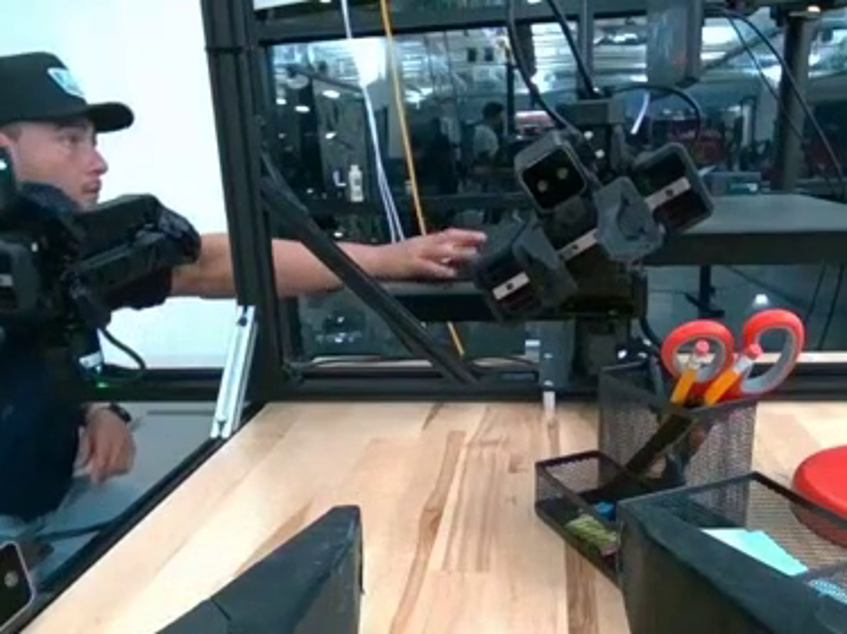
Distance from the fingertips to the organizer near (762, 519): 42.9 centimeters.
